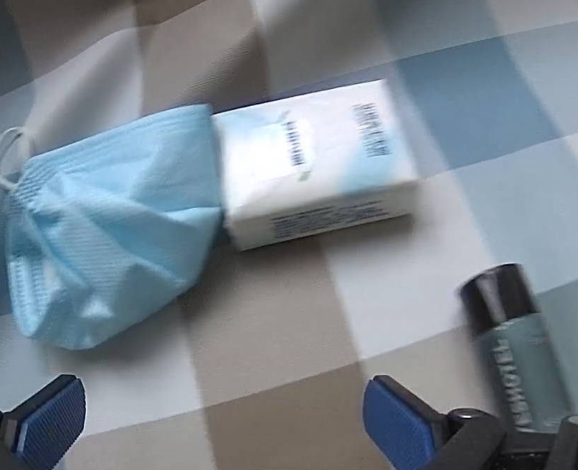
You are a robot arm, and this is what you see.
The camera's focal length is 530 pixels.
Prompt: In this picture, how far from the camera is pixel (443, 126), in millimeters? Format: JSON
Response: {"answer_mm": 224}

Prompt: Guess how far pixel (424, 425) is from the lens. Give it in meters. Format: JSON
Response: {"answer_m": 0.101}

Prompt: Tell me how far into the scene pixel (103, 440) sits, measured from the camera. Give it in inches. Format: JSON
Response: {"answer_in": 7.2}

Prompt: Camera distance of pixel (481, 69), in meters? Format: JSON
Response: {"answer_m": 0.233}

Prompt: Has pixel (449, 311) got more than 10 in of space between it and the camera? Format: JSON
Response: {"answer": false}

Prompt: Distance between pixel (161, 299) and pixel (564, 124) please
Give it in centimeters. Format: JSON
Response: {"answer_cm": 19.6}

